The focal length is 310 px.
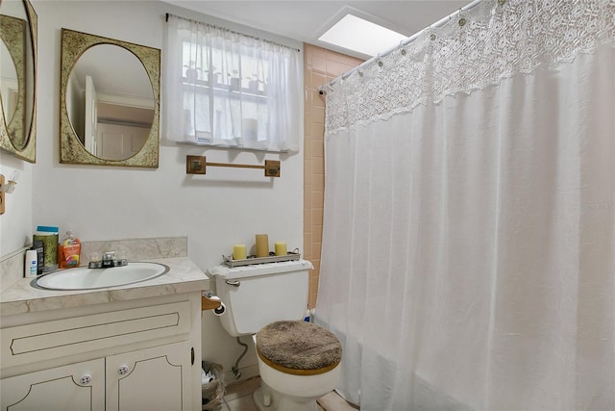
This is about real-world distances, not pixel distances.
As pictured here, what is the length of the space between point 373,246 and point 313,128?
0.92 meters

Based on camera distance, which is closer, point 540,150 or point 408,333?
point 540,150

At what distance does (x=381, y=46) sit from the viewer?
7.02 feet

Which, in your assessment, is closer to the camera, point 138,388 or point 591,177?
point 591,177

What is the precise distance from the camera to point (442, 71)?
1.30m

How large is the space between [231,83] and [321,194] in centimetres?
89

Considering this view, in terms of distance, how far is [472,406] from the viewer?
1.15 metres

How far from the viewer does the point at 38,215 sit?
1.40m

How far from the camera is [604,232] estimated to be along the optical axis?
0.86 m

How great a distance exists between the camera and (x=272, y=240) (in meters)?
1.98

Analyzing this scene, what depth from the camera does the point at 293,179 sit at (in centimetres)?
204

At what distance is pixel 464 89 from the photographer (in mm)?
1208

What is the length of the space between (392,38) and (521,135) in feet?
4.34

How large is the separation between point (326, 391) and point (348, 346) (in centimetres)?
48

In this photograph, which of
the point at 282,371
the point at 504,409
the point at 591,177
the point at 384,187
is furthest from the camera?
the point at 384,187

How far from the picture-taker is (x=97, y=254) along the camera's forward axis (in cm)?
149

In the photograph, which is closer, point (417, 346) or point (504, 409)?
point (504, 409)

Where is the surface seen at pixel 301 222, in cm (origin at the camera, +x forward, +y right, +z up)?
(207, -4, -11)

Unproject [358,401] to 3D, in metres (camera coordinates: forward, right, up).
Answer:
(1.67, 0.27, -1.04)

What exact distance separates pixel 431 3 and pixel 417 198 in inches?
42.8

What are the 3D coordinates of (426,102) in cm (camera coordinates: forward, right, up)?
(136, 51, 45)

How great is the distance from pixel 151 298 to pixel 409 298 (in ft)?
3.47

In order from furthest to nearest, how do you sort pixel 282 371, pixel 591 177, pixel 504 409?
pixel 282 371 → pixel 504 409 → pixel 591 177
